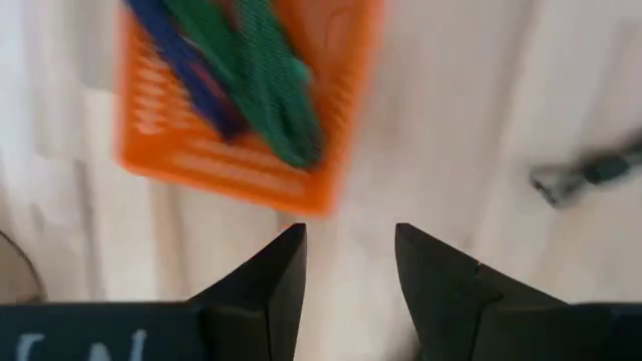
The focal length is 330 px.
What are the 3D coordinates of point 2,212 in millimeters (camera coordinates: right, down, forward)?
(-242, 21, 243)

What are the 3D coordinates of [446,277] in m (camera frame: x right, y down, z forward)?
(0.026, 0.020, 0.069)

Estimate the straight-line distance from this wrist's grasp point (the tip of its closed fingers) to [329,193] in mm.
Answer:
56

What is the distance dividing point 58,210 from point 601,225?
387mm

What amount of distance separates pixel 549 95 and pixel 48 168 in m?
0.340

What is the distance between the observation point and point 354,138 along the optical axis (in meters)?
0.211

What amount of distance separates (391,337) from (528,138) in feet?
0.575

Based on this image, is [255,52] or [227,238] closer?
[255,52]

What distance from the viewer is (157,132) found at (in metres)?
0.178

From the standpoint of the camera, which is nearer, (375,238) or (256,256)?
(256,256)

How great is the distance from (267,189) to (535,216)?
0.594ft

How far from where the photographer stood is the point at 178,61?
0.506 ft

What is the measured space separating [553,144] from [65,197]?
1.112 ft

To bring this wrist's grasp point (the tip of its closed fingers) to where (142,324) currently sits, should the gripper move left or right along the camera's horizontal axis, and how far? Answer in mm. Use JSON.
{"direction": "left", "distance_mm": 30}

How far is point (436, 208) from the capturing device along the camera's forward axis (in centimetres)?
22.2

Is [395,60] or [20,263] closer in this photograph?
[395,60]

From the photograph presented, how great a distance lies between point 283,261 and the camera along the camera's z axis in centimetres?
7.7

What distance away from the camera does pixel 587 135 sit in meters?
0.202

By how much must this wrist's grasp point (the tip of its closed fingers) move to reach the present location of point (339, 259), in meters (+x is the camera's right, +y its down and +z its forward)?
(0.002, 0.036, 0.128)

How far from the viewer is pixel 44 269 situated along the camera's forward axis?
0.837 ft

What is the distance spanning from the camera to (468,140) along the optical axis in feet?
0.681

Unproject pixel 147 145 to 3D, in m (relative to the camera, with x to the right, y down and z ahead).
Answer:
(-0.094, -0.020, 0.173)

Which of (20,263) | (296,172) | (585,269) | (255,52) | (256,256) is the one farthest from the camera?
(20,263)

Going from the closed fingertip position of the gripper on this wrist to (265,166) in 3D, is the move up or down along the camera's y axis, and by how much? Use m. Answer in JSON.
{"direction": "up", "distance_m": 0.029}

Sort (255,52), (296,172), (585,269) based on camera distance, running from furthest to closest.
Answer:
(585,269), (296,172), (255,52)

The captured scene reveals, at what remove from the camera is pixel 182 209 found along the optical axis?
23.3cm

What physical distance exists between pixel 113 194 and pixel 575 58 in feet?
1.031
